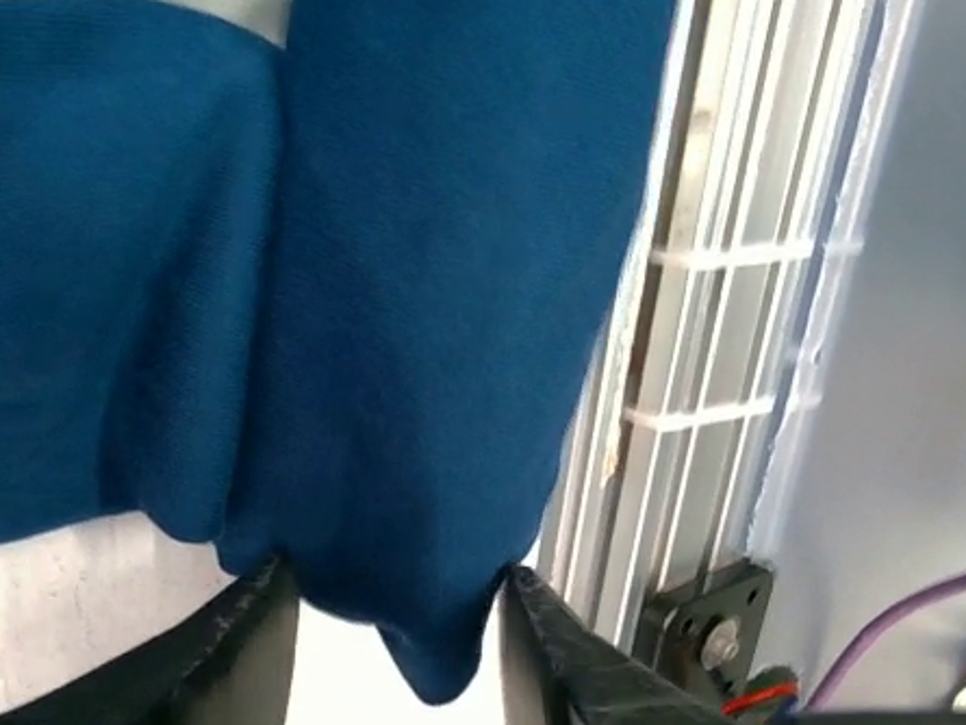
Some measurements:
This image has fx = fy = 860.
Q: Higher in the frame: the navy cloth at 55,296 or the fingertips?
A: the navy cloth at 55,296
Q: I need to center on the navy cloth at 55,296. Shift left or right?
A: left
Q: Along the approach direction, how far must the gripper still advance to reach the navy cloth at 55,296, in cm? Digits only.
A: 0.7
